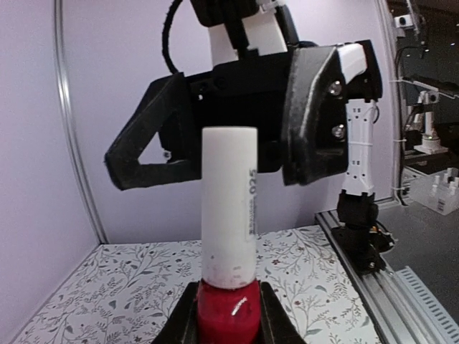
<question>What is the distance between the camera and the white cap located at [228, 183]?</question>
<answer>about 0.06 meters</answer>
